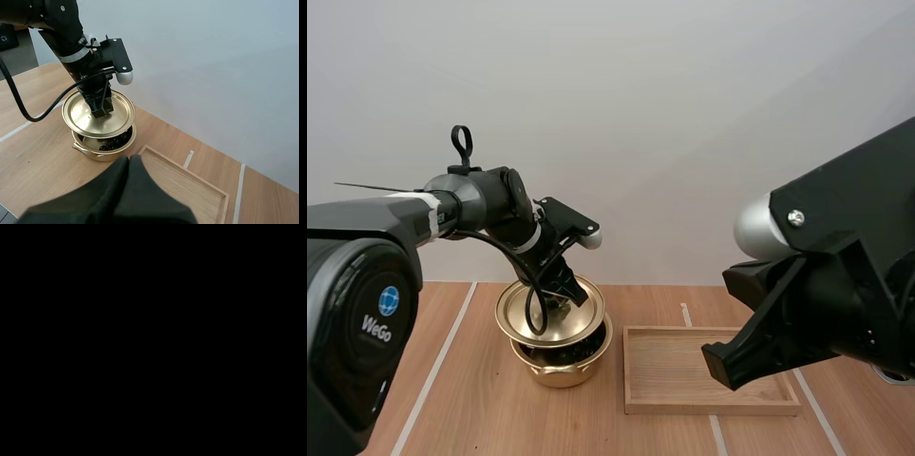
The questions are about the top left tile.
Q1. which one is more distant pixel (33,106) or pixel (258,110)
Reply in plain English.
A1. Between pixel (33,106) and pixel (258,110), the more distant from the lens is pixel (33,106).

Q2. Who is nearer to the camera, pixel (279,144) or pixel (291,78)? Reply in plain English.
A2. Between pixel (279,144) and pixel (291,78), the lens is nearest to pixel (291,78).

Q3. distance camera the grapes at (112,142)
Measure in cm. Round it. Reply in plain English.
A3. The grapes at (112,142) lies at roughly 45 centimetres from the camera.

Q4. Need the farther of pixel (291,12) and pixel (103,195) from the camera. Reply in plain English.
A4. Between pixel (103,195) and pixel (291,12), the one that lies farther from the camera is pixel (291,12).

Q5. From the camera, how far is pixel (112,12)? Measure in cm. Round it. Reply in plain English.
A5. The z-distance from the camera to pixel (112,12) is 52 centimetres.

